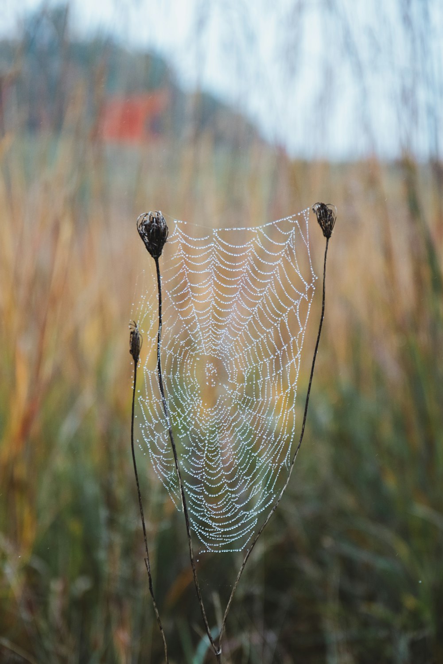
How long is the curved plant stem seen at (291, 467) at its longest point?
Roughly 36.2 cm
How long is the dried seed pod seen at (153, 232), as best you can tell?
Roughly 3.6 cm
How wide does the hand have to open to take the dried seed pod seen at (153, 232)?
Roughly 2.2 cm
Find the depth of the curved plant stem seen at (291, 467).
Roughly 85.9 cm
